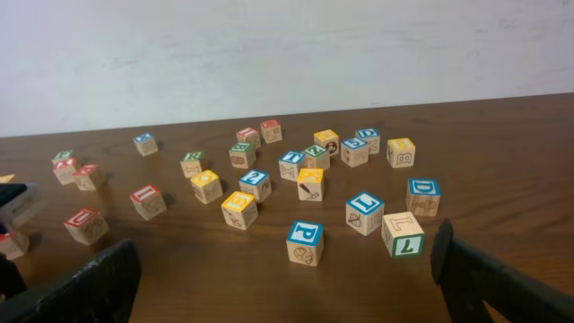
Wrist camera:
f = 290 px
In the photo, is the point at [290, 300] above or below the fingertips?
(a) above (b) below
b
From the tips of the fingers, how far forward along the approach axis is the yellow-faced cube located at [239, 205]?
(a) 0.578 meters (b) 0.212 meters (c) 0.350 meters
b
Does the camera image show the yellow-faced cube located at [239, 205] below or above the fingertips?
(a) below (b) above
b
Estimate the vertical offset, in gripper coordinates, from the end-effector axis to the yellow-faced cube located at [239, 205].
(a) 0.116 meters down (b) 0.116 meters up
a
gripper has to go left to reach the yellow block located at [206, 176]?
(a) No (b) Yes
b
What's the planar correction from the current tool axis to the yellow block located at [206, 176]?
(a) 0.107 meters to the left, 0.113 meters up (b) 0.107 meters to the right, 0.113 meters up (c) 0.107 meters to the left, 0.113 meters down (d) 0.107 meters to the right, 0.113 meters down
c
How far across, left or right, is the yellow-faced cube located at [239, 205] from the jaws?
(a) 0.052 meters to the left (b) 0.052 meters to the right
a
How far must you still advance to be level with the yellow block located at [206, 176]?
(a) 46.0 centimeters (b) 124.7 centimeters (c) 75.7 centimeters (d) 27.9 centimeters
d
